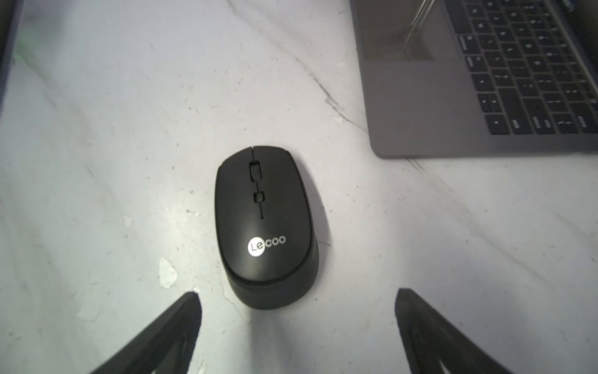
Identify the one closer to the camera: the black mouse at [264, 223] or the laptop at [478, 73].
black mouse
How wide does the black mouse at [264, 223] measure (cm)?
5.5
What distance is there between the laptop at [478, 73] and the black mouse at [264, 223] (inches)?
8.6
